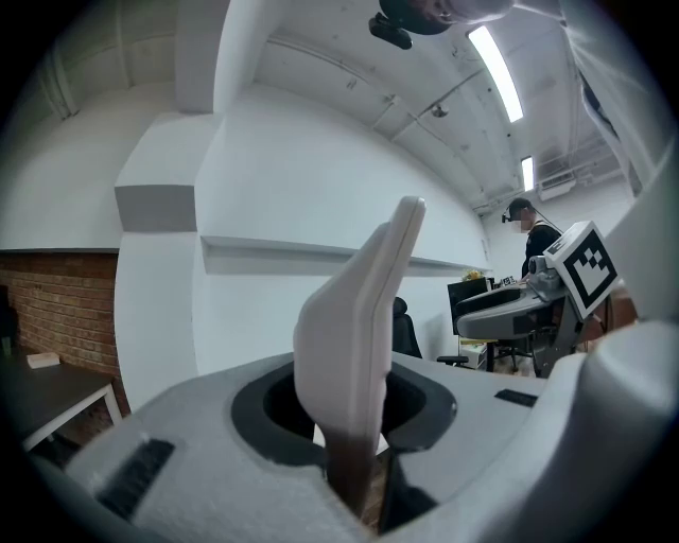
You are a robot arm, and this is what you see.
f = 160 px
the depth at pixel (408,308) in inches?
55.4

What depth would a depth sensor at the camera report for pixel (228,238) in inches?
25.9

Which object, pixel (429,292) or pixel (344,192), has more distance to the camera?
pixel (429,292)

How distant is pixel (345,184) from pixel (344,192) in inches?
3.5

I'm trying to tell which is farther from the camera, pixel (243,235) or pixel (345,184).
pixel (345,184)

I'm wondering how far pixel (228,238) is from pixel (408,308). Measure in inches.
58.1

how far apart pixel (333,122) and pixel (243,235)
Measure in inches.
57.5

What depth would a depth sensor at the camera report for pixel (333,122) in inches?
49.0

